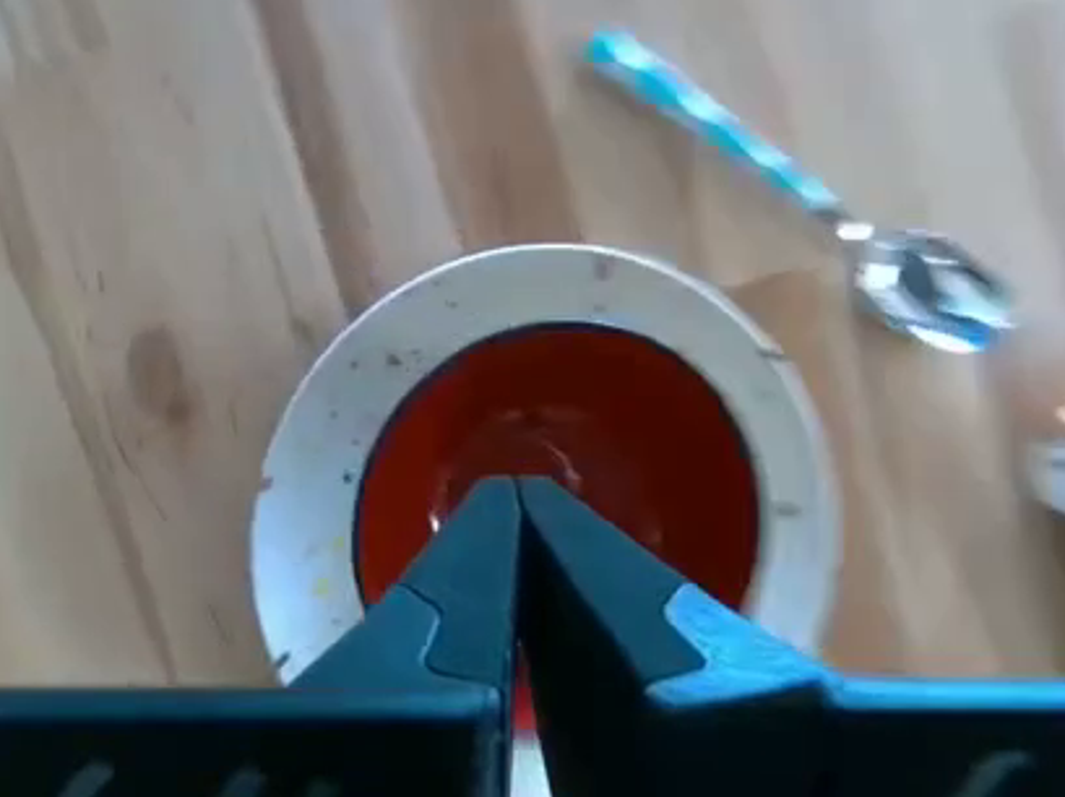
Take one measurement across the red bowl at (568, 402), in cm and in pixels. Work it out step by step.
Physical size ≈ 13.7 cm
Edges: (368, 462), (751, 465)
Size in pixels = √((751 − 368)² + (465 − 462)²) = 383 px
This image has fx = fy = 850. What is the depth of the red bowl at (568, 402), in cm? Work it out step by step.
Distance from the camera = focal length × physical size / size in pixels = 850 × 13.7 / 383 = 30.4 cm
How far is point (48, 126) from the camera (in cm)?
27.3
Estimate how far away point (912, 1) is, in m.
0.309
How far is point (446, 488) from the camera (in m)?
0.294
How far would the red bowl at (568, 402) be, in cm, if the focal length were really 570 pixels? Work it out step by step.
Distance from the camera = focal length × physical size / size in pixels = 570 × 13.7 / 383 = 20.4 cm
